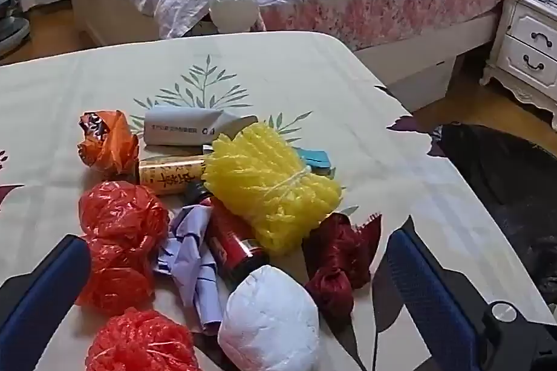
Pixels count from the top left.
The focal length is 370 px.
| required jaw opening for the orange wrapper near 109,147 | 3.9 centimetres |
| lens-to-orange wrapper near 109,147 distance | 23.5 centimetres |
